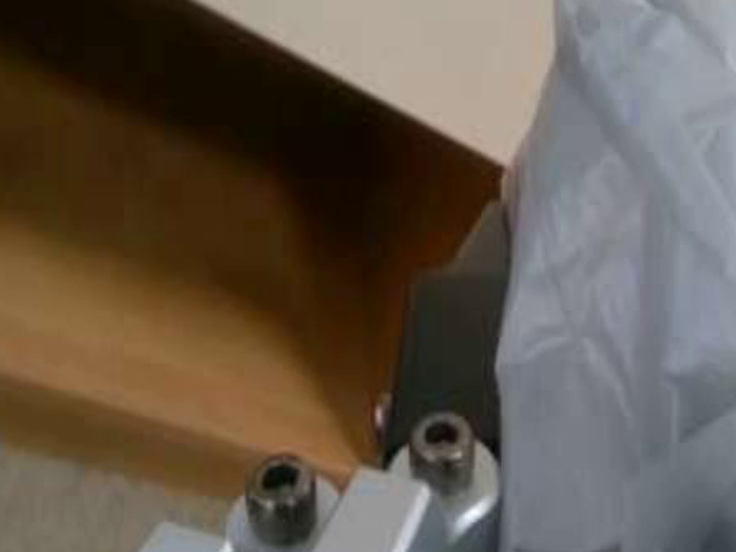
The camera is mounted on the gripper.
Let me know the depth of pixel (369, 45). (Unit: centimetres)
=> 34.7 centimetres
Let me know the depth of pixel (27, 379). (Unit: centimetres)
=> 45.8 centimetres
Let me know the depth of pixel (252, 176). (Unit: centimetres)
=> 62.2 centimetres
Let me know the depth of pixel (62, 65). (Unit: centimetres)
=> 58.4 centimetres
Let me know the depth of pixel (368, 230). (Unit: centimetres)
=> 64.5 centimetres
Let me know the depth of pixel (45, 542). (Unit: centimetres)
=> 48.9 centimetres
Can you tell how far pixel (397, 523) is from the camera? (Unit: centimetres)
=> 8.7 centimetres
